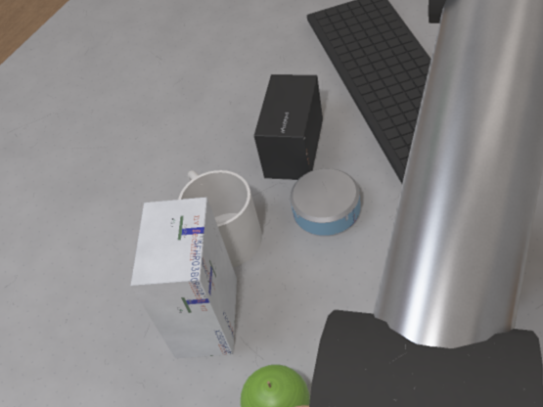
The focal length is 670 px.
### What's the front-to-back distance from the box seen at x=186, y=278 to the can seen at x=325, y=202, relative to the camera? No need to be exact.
approx. 18 cm

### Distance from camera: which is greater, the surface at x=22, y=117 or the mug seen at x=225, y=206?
the surface at x=22, y=117

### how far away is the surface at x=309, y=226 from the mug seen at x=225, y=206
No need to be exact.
approx. 11 cm

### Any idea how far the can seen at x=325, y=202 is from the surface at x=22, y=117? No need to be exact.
approx. 52 cm

